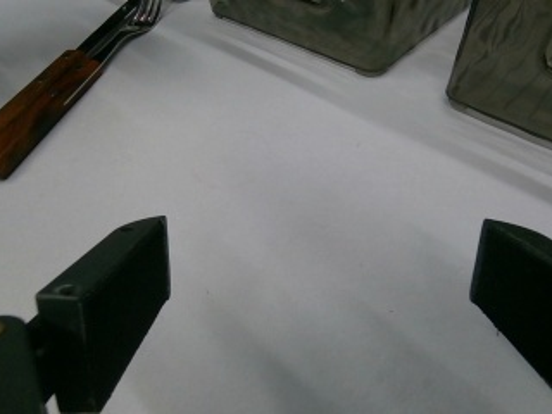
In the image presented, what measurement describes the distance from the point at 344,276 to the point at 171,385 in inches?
2.66

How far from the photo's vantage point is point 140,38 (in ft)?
0.88

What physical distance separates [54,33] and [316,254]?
0.28 meters

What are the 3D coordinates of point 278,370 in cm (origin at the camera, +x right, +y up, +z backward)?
(0.1, -5.1, -11.8)

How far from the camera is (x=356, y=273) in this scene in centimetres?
13.5

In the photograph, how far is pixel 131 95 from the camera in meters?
0.23

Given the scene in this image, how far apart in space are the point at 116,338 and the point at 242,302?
0.226ft

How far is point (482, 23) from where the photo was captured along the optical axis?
153 mm

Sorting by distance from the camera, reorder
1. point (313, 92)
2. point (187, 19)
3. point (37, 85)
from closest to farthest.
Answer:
point (313, 92) < point (37, 85) < point (187, 19)

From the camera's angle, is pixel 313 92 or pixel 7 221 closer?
pixel 7 221

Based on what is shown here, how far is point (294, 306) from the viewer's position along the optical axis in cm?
13.0

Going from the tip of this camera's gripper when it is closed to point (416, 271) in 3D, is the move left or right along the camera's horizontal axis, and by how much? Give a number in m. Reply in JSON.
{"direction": "right", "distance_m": 0.040}

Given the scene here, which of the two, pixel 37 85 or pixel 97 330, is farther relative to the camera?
pixel 37 85

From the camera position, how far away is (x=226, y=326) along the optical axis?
5.06 inches

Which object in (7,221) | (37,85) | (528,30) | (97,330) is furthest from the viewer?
(37,85)

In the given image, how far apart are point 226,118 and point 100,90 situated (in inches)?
3.62

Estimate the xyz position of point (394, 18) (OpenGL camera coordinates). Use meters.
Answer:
(0.060, 0.096, -0.189)

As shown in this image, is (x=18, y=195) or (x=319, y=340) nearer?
(x=319, y=340)

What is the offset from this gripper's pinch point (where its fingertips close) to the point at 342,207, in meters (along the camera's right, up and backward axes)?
(0.017, 0.006, -0.043)

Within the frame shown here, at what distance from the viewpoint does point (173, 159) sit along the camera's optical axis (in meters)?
0.18

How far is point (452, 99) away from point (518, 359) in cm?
12.5

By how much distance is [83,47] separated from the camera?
10.23 inches

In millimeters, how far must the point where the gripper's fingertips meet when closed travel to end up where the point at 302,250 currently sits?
33

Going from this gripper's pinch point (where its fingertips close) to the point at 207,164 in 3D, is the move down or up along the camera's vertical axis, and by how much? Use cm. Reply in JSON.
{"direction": "up", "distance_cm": 2.7}

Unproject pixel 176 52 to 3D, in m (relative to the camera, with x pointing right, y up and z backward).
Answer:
(-0.066, 0.103, -0.251)

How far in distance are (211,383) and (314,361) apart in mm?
33

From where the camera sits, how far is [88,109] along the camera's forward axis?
0.22m
